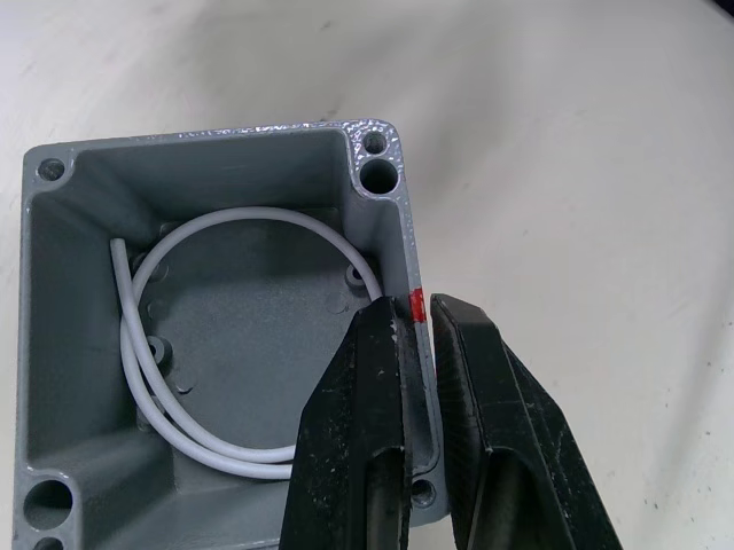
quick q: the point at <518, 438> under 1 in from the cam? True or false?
false
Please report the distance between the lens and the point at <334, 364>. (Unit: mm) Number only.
77
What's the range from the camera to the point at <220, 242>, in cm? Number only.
11.5
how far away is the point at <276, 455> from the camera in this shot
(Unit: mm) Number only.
100
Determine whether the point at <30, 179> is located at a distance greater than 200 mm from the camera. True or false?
false
